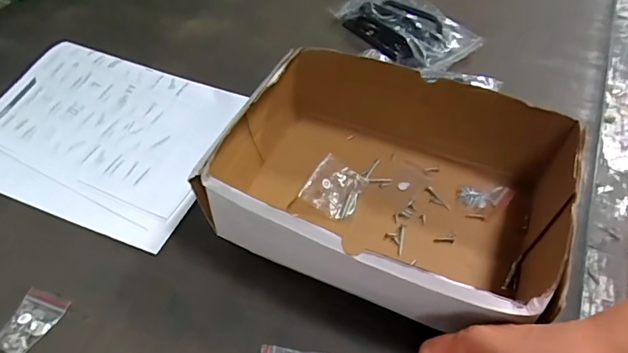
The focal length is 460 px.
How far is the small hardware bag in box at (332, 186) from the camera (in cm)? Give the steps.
Edges: (308, 178), (355, 209)
Actual span ≈ 5.8 cm
Apparent span = sqrt((355 - 308)^2 + (209 - 178)^2) = 56 px
Depth = focal length * actual span / apparent span = 460 * 5.8 / 56 = 47.6 cm
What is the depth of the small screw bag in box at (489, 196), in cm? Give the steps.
Edges: (457, 195), (513, 195)
Actual span ≈ 5.8 cm
Apparent span = 513 - 457 = 56 px
Depth = focal length * actual span / apparent span = 460 * 5.8 / 56 = 47.6 cm
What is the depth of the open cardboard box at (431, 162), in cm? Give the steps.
Edges: (191, 171), (565, 295)
Actual span ≈ 37.2 cm
Apparent span = sqrt((565 - 191)^2 + (295 - 171)^2) = 394 px
Depth = focal length * actual span / apparent span = 460 * 37.2 / 394 = 43.4 cm
